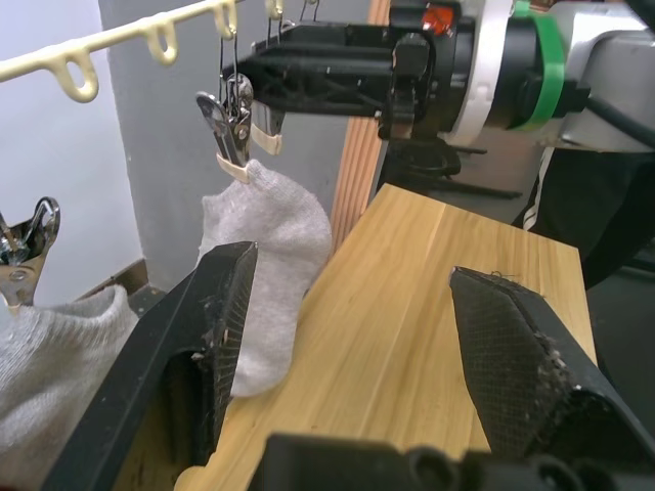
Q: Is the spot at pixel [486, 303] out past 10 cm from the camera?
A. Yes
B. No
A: B
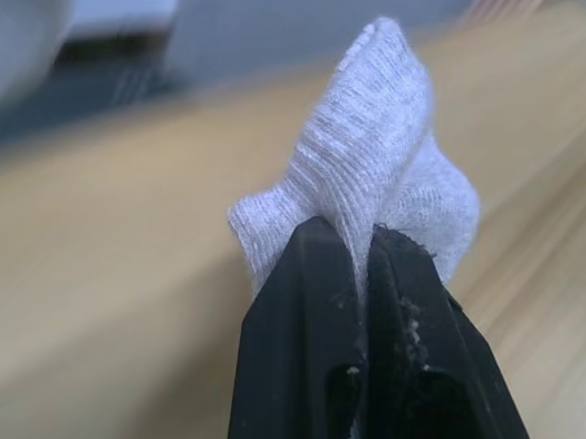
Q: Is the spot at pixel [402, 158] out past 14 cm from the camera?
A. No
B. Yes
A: A
